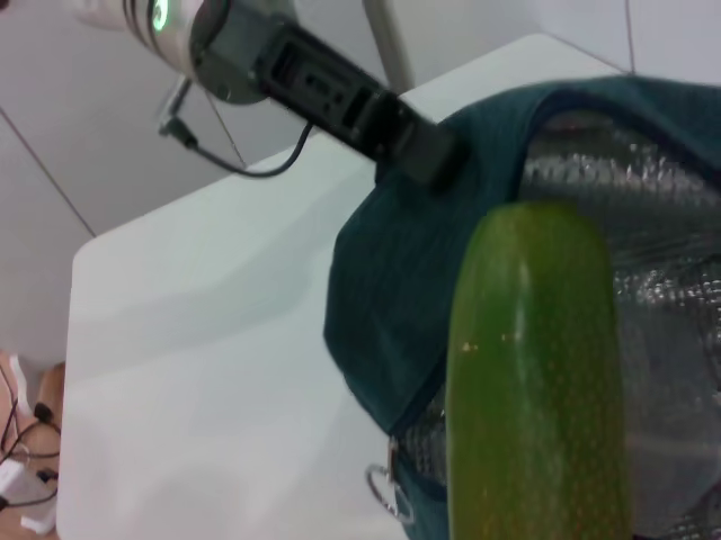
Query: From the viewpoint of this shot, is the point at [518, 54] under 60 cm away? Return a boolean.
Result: false
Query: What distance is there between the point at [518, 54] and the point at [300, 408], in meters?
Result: My estimate is 0.514 m.
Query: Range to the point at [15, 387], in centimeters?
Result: About 186.1 cm from the camera.
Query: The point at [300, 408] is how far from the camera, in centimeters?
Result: About 49.2 cm from the camera.
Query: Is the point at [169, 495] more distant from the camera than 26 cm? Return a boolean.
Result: true
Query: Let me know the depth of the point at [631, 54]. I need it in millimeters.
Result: I'd say 651 mm.
